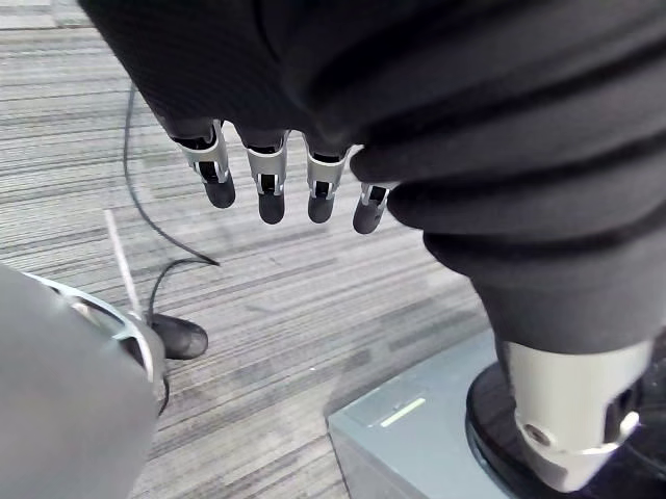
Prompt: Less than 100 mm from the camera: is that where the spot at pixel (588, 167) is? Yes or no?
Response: Yes

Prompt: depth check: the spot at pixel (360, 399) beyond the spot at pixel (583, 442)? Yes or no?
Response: Yes

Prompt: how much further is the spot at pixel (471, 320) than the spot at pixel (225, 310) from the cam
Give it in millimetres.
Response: 225 mm

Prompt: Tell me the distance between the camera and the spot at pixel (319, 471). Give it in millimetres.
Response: 595 mm

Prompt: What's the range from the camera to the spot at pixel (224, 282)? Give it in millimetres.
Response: 565 mm

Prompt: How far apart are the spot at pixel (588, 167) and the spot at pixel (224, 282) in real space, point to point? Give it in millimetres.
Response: 570 mm

